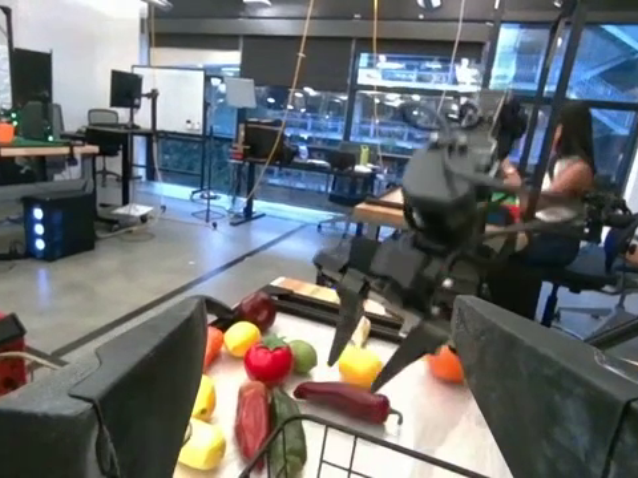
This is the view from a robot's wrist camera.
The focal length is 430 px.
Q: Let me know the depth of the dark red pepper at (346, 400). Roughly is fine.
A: About 22 in
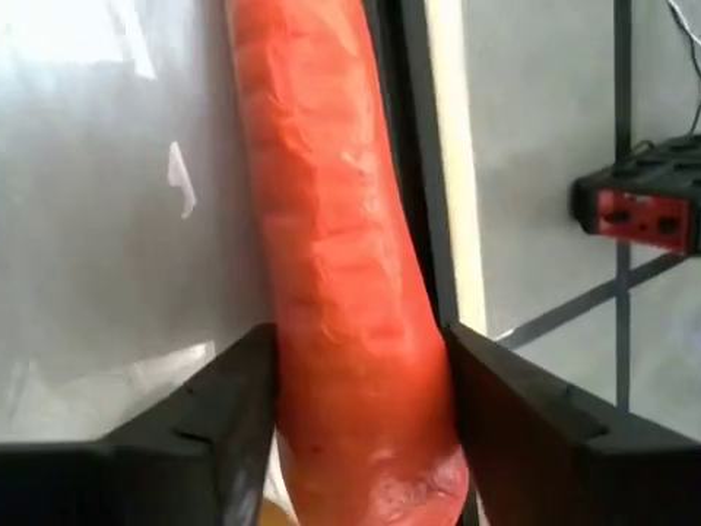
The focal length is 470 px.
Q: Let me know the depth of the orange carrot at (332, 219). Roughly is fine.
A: About 4 in
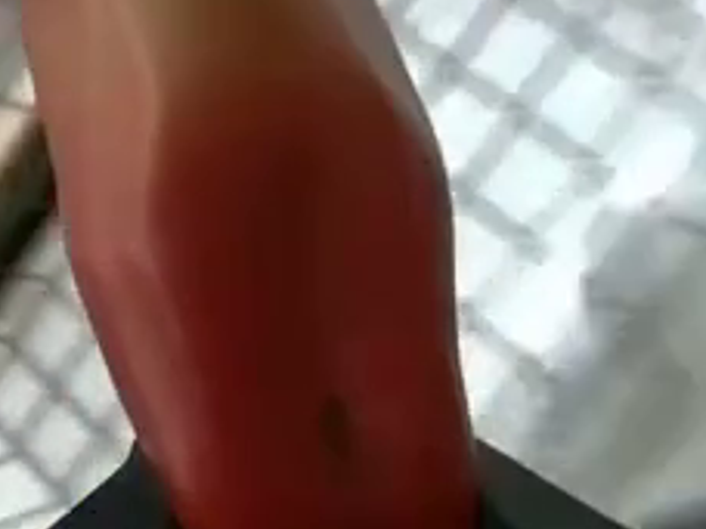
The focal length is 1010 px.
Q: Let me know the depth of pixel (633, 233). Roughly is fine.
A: About 11 in
